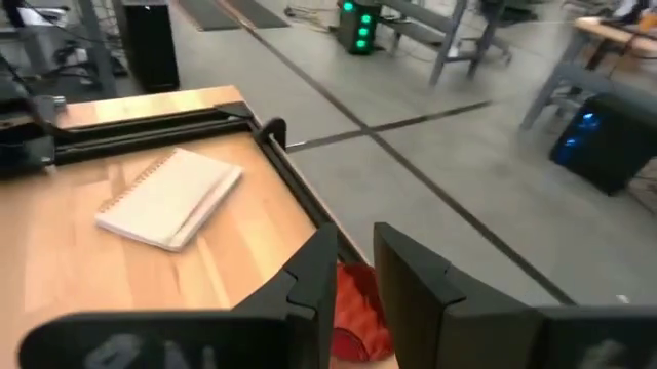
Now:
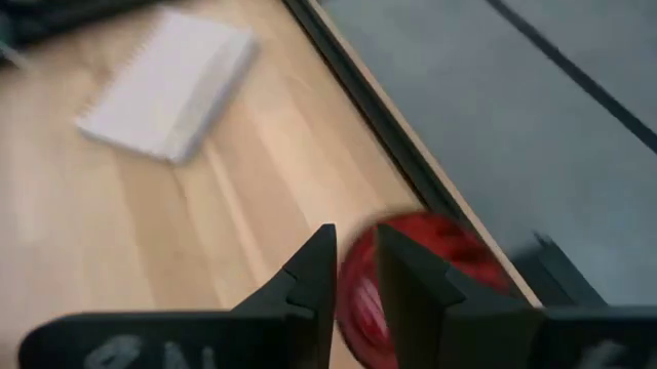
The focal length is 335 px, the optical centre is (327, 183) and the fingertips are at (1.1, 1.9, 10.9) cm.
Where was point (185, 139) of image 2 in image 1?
[183, 234]
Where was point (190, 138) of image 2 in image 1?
[187, 234]
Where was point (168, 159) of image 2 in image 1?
[168, 248]
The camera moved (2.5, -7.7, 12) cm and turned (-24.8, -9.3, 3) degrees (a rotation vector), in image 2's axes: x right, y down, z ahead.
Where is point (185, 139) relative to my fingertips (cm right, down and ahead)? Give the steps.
Match in image 1: (183, 234)
Lens distortion: small
Without the rotation = (183, 234) rotated by (24.8, 9.3, -3) degrees = (241, 93)
Parallax in x = 241 - 185 = 56 px
Pixels from centre = 241 - 327 = -86 px
Depth = (focal length * move right - pixels from centre * move ahead) / parallax = (335 * 2.5 - (-86) * 12) / 56 = (837.5 - (-1032)) / 56 = 1869.5 / 56 = 33.4 cm
Right of the camera = (x - centre x) * depth / focal length = (185 - 327) * 33.4 / 335 = -14.2 cm
Down from the camera = (y - centre y) * depth / focal length = (139 - 183) * 33.4 / 335 = -4.4 cm
Offset = (right, down, depth) - fingertips = (-14.2, -4.4, 33.4) - (1.1, 1.9, 10.9) = (-15.3, -6.3, 22.5) cm
Is that point where the fingertips would close? no
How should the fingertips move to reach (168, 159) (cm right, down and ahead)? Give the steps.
Match in image 1: (168, 248)
Lens distortion: small
Without the rotation = (168, 248) rotated by (24.8, 9.3, -3) degrees = (230, 107)
Parallax in x = 230 - 168 = 62 px
Pixels from centre = 230 - 327 = -97 px
Depth = (focal length * move right - pixels from centre * move ahead) / parallax = (335 * 2.5 - (-97) * 12) / 62 = (837.5 - (-1164)) / 62 = 2001.5 / 62 = 32.3 cm
Right of the camera = (x - centre x) * depth / focal length = (168 - 327) * 32.3 / 335 = -15.3 cm
Down from the camera = (y - centre y) * depth / focal length = (159 - 183) * 32.3 / 335 = -2.3 cm
Offset = (right, down, depth) - fingertips = (-15.3, -2.3, 32.3) - (1.1, 1.9, 10.9) = (-16.4, -4.2, 21.4) cm
Is that point where the fingertips would close? no
